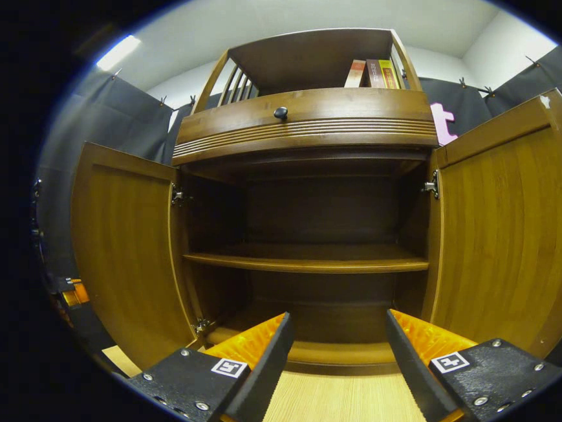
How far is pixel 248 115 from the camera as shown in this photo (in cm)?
41.1

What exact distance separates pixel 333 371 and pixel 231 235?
611mm

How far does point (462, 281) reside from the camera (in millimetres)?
188

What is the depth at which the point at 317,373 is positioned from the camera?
416 millimetres

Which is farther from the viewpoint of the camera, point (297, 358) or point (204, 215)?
point (204, 215)

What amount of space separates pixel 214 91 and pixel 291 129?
1193mm

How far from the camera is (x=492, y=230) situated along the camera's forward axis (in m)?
0.137

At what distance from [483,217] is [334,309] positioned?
2.280 ft

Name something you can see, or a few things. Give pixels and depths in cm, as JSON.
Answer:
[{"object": "shoe cabinet", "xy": [310, 118], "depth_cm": 36.2}]

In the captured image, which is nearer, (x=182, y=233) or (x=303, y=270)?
(x=303, y=270)

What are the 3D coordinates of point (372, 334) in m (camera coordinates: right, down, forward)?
(0.254, 0.434, 0.481)

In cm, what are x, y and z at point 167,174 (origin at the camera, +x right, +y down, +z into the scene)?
(-28.4, -10.0, 44.8)

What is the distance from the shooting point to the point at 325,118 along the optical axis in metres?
0.352

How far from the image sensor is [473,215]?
0.178m

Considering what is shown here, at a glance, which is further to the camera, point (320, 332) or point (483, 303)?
point (320, 332)

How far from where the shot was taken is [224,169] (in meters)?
0.486

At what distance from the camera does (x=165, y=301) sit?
0.395 m

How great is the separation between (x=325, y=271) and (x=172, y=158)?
0.471 meters
